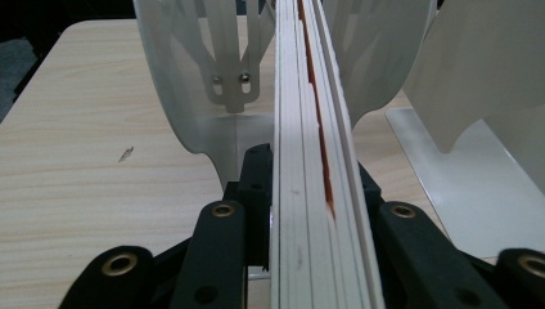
<question>Depth to pixel column 456, row 170, please.</question>
<answer>The distance from the camera to pixel column 456, row 170 is 21.2 centimetres.</answer>
<question>Which lies at a shorter distance from the camera: pixel column 36, row 48 or pixel column 438, row 215?</question>
<answer>Pixel column 36, row 48 and pixel column 438, row 215 differ in depth, and the closer of them is pixel column 438, row 215.</answer>
<question>Less than 60 centimetres between the lens and pixel column 93, row 110? (Y/N)</question>
<answer>Y</answer>
<question>Let me know the depth of pixel column 75, row 34.</question>
<answer>From the lens, pixel column 75, row 34 is about 31.9 centimetres away.</answer>
<question>Range to pixel column 465, row 49?</question>
<answer>The camera sees pixel column 465, row 49 at a depth of 17.0 centimetres.</answer>
